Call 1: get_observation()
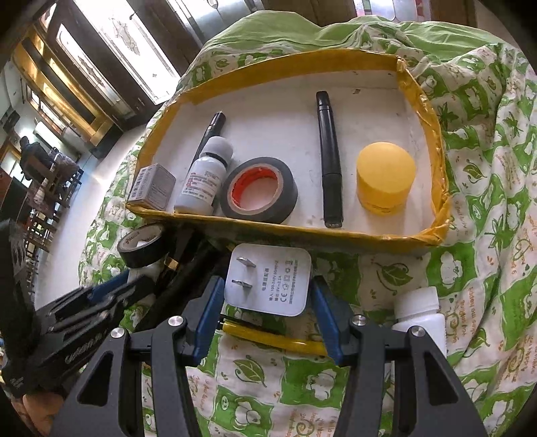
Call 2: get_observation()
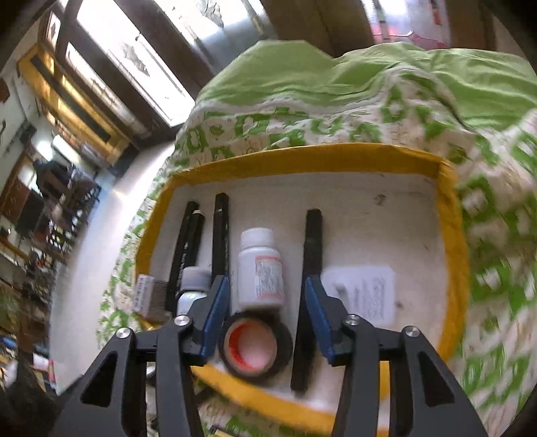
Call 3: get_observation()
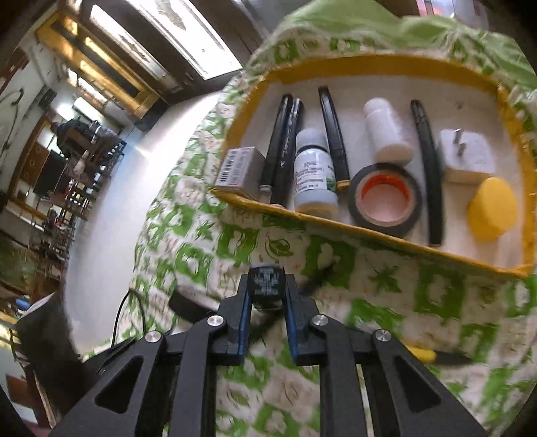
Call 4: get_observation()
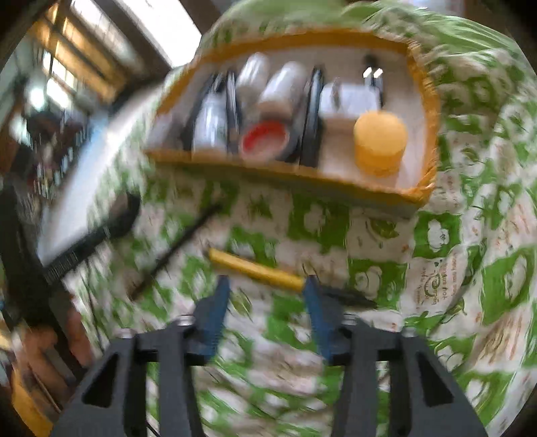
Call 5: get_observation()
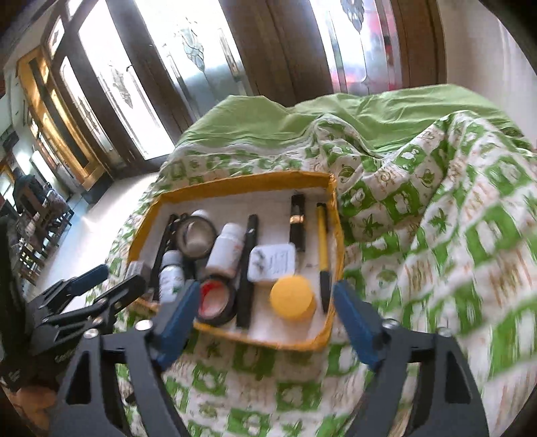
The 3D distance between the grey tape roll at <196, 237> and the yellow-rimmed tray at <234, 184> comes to 9 cm.
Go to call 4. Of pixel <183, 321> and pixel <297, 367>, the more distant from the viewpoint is pixel <297, 367>.
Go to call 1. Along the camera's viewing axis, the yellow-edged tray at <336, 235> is 10 cm out.
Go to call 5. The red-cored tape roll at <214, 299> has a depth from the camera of 23 cm.
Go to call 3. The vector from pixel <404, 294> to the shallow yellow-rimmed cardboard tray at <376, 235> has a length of 5 cm.
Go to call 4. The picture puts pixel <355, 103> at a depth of 13 cm.
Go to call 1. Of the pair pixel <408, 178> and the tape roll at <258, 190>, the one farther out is the tape roll at <258, 190>.
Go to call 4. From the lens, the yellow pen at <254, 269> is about 14 cm away.
